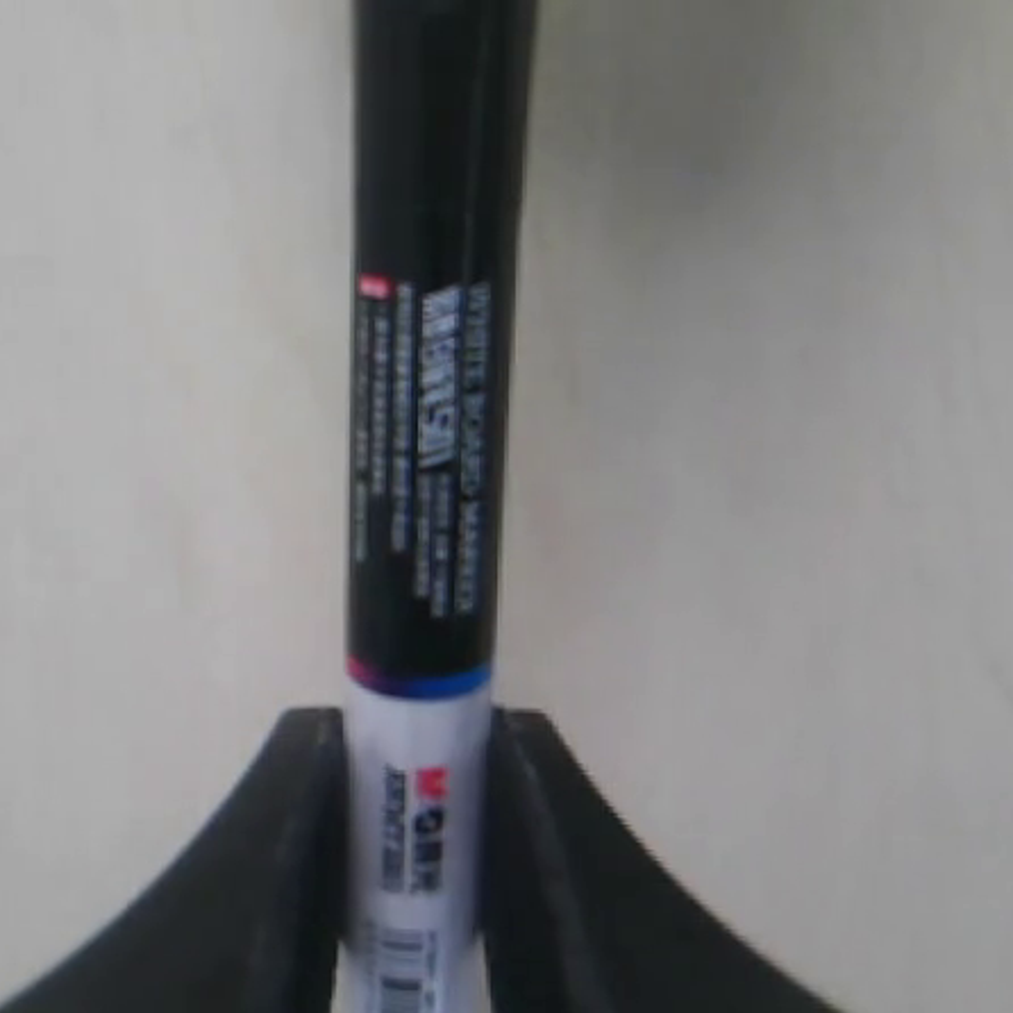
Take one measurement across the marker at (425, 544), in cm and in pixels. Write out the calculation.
Real span ~ 1.3 cm
Edge pixels: (348, 543), (498, 545)
Span in pixels = sqrt((498 - 348)**2 + (545 - 543)**2) = 150 px
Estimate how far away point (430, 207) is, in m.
0.084
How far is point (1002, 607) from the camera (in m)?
0.141
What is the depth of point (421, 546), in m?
0.093
